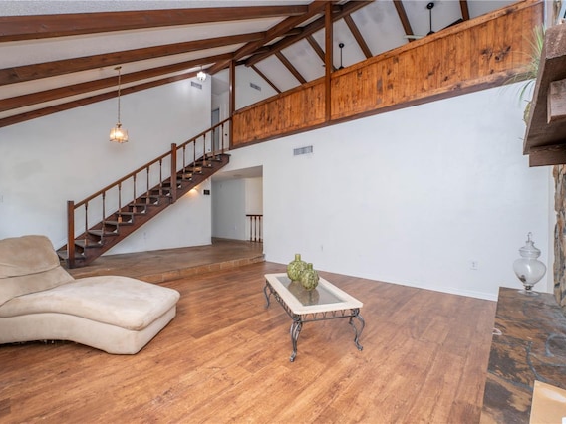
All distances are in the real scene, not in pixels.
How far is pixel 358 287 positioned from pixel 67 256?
4817mm

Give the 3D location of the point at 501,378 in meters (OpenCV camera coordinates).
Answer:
(0.96, 0.74, 1.18)

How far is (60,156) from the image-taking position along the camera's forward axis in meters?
5.31

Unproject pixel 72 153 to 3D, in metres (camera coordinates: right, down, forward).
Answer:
(-4.27, -1.18, 5.43)

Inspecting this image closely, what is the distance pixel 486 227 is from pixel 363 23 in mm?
4952

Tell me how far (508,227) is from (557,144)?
1786 millimetres

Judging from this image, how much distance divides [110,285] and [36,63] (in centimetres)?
279

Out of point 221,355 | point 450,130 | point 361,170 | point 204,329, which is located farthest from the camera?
point 361,170

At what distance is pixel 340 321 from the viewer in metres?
2.85

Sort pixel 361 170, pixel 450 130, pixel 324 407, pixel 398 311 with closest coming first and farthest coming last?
pixel 324 407 → pixel 398 311 → pixel 450 130 → pixel 361 170

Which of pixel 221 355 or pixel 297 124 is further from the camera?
pixel 297 124

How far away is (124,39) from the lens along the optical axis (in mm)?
3391

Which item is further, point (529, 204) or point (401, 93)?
point (401, 93)

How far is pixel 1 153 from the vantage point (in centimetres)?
475

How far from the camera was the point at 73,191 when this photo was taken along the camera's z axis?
548cm

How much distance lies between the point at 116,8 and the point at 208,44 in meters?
2.25

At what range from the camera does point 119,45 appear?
3.50m

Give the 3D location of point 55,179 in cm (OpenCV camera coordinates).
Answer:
(-447, -64, 527)

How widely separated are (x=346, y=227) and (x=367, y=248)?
516 mm

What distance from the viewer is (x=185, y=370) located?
1.99 m

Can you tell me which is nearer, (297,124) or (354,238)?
(354,238)

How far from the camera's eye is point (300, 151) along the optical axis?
17.9 feet

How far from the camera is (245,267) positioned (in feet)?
17.7
